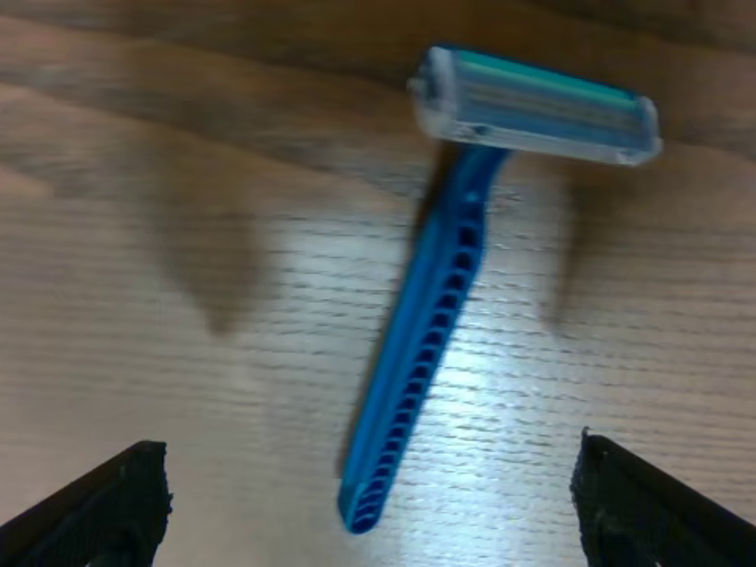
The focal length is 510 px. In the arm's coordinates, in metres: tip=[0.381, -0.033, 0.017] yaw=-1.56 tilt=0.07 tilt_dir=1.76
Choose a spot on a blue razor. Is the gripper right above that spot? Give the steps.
Blue razor: at (438, 322)
Spot straight below the gripper: (363, 381)
Error right in the picture: about 0.015 m
Error up in the picture: about 0.019 m
Picture right, in the arm's axes = (cos(yaw), sin(yaw)) = (cos(-1.56), sin(-1.56)) = (0.011, -1.000)
Picture up, in the arm's axes = (-sin(yaw), cos(yaw)) = (1.000, 0.011)
Move = error right * picture right + error up * picture up = 0.015 * (0.011, -1.000) + 0.019 * (1.000, 0.011) = (0.019, -0.015) m
New position = tip + move = (0.381, -0.033) + (0.019, -0.015) = (0.400, -0.048) m
Distance to move = sqrt(0.019^2 + (-0.015)^2) = 0.024 m
Lined up (within 0.02 m)? 0.024 >= 0.02, so no
